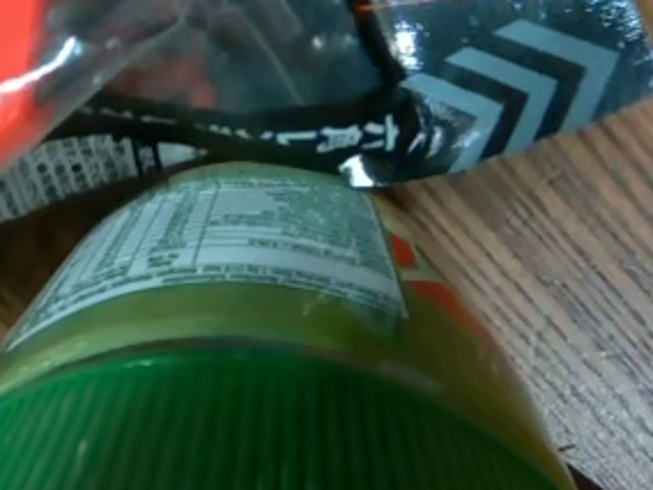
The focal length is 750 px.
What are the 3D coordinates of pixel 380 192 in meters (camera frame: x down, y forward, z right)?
(-0.008, 0.115, 0.008)

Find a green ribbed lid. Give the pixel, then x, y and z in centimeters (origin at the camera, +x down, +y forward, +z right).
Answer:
[249, 481], at (1.7, 5.4, -0.6)

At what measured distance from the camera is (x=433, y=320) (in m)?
0.082

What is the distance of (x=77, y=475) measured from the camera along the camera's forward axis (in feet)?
0.177

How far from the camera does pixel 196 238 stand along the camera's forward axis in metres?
0.082

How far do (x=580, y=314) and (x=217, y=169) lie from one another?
0.062 meters

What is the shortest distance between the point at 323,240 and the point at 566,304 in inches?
2.13

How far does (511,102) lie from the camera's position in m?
0.104

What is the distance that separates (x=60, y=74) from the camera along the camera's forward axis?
7.7 cm

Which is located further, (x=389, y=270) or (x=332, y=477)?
(x=389, y=270)

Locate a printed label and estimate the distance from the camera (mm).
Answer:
(237,254), 79 mm

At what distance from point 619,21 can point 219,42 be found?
2.08 inches

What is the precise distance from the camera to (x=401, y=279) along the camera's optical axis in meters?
0.086

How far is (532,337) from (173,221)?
0.215 feet

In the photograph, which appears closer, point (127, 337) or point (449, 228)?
point (127, 337)

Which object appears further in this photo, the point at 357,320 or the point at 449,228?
the point at 449,228

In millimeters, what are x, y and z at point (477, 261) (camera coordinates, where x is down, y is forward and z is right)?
(2, 120, 23)

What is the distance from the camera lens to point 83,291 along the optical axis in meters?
0.077

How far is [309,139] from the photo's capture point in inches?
4.08
